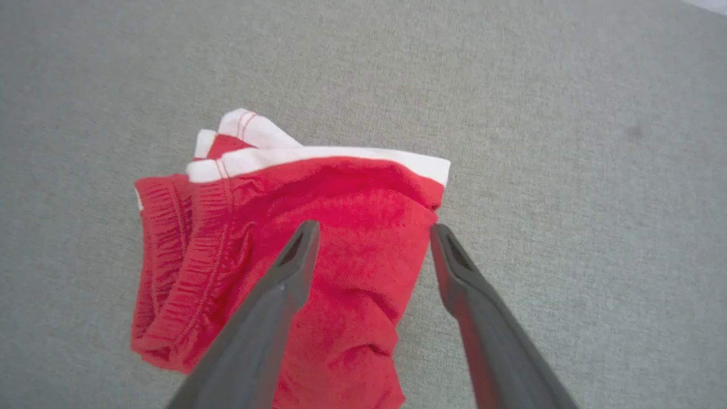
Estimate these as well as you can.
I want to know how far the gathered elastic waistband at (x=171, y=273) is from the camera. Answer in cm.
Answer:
~14.3 cm
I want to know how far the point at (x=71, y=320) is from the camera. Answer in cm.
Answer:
~17.2 cm
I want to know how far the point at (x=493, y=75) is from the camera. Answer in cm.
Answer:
~21.0 cm
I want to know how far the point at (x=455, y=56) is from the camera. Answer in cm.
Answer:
~21.5 cm
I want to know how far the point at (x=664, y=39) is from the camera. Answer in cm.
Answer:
~23.2 cm
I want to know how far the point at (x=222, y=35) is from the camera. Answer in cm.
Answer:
~22.2 cm
